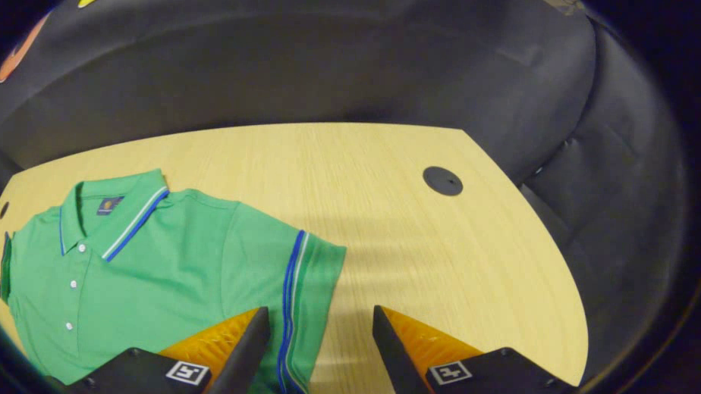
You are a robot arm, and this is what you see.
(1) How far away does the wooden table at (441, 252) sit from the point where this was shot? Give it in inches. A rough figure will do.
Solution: 8 in, roughly.
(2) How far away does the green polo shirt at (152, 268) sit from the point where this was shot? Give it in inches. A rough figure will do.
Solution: 6 in, roughly.
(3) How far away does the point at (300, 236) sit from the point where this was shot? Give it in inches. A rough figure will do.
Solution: 8 in, roughly.
